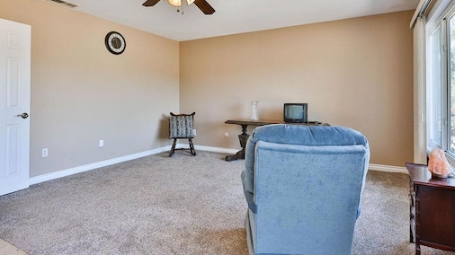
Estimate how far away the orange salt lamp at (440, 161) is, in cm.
172.4
